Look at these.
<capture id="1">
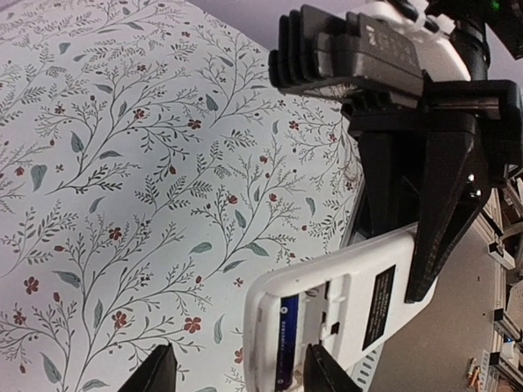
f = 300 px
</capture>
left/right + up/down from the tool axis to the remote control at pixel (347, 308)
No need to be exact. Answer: right: 4 cm; up: 1 cm
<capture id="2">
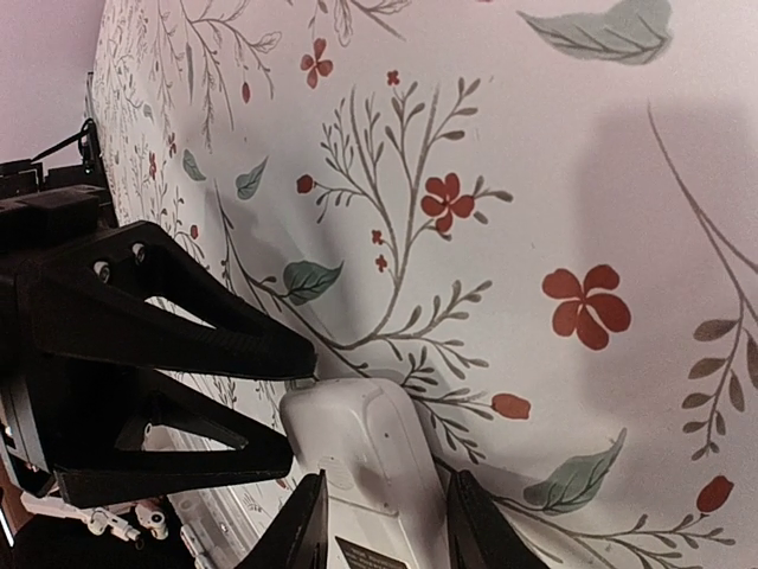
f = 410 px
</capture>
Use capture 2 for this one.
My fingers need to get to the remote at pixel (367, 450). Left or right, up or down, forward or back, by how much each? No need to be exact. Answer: left: 0 cm; up: 1 cm; forward: 0 cm
